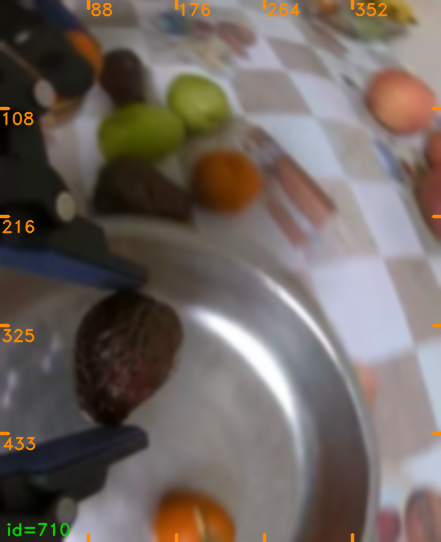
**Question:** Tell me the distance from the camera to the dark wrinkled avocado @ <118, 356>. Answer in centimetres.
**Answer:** 10.4 centimetres

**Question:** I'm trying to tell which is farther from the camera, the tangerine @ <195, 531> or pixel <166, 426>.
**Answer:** Pixel <166, 426>

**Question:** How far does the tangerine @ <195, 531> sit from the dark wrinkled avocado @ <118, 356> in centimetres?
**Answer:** 8.2 centimetres

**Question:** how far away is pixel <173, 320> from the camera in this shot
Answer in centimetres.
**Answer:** 11.8 centimetres

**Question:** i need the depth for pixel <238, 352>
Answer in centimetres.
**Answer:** 19.4 centimetres

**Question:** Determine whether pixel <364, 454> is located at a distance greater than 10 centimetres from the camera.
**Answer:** Yep

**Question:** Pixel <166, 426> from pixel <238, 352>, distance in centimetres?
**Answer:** 5.3 centimetres

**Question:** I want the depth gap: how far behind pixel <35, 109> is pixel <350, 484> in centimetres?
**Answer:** 8.8 centimetres

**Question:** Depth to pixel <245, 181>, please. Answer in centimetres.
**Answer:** 21.2 centimetres

